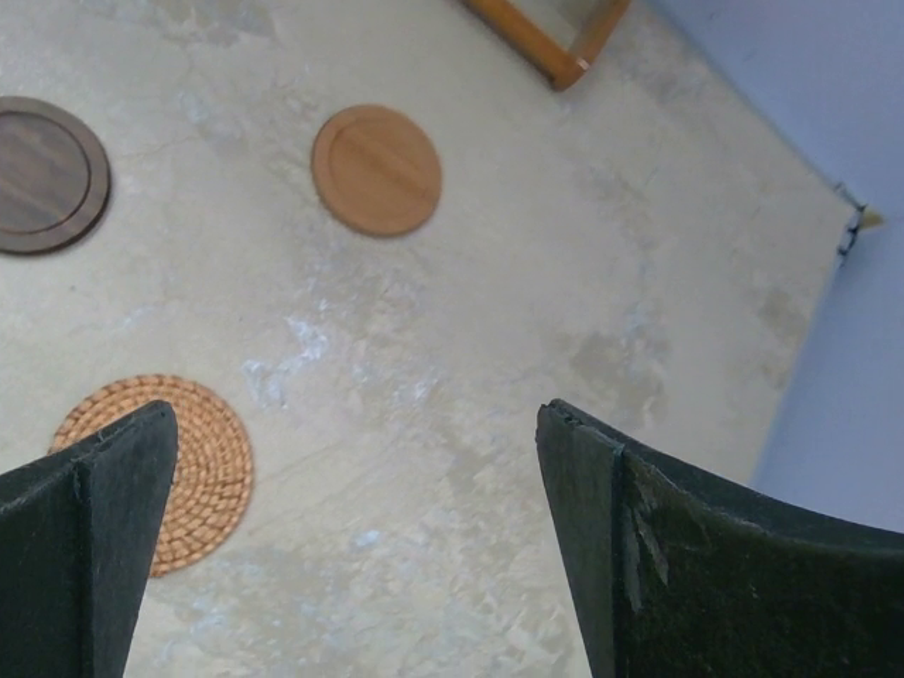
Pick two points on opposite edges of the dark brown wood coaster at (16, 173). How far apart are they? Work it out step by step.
Real size ≈ 8.8 cm
Opposite edges: (17, 98), (17, 253)
Size in pixels = 253 - 98 = 155 px
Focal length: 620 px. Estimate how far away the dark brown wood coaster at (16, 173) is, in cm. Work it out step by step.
Depth = focal length × real size / size in pixels = 620 × 8.8 / 155 = 35.2 cm
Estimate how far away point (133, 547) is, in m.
0.120
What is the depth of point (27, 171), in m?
0.333
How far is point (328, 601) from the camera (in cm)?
35.6
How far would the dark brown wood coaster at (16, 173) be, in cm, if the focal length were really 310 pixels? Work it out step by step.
Depth = focal length × real size / size in pixels = 310 × 8.8 / 155 = 17.6 cm
